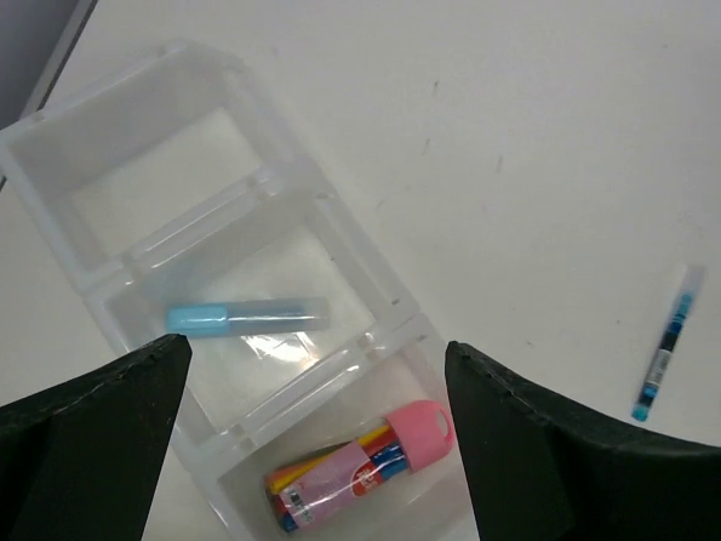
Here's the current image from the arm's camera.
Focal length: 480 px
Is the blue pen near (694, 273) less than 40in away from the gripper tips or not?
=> Yes.
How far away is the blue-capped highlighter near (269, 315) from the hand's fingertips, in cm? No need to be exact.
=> ~21cm.
